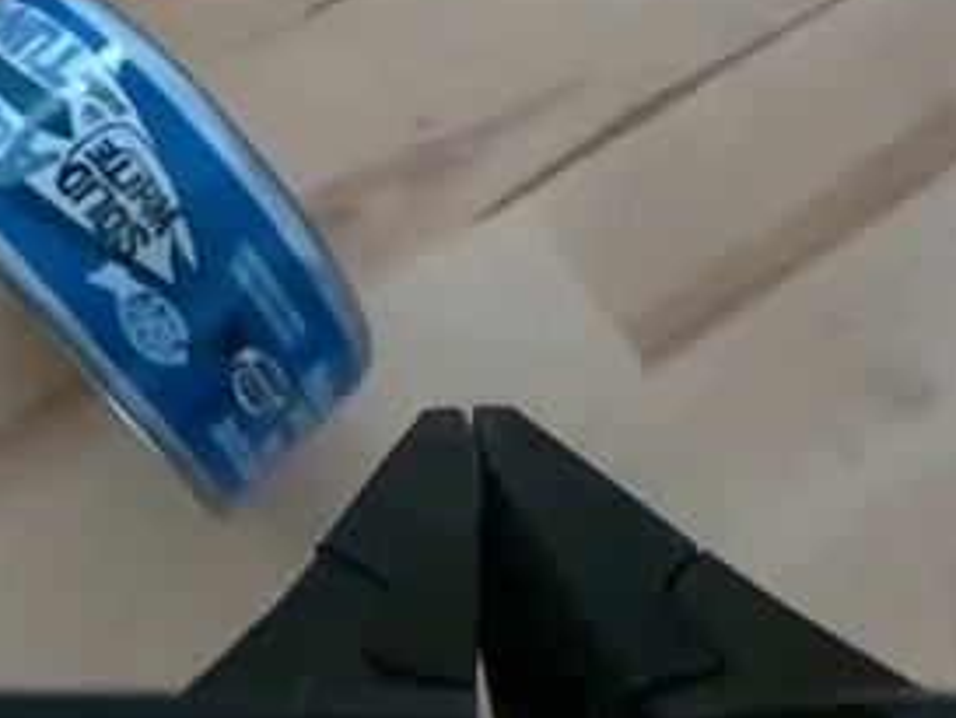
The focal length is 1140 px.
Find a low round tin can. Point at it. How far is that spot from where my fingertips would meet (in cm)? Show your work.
Where the fingertips would meet: pixel (475, 451), depth ≈ 11.0 cm
Low round tin can: pixel (92, 173), depth ≈ 13.9 cm
Forward = object depth - fingertip depth = 13.9 - 11.0 = 2.9 cm
Right of the fingertips ≈ -4.4 cm
Down from the fingertips ≈ -2.9 cm
Total distance = √(forward² + right² + down²) = √(2.9² + (-4.4)² + (-2.9)²) = 6.0 cm
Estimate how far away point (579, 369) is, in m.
0.226
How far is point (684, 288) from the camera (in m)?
0.232
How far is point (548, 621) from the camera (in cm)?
7.5
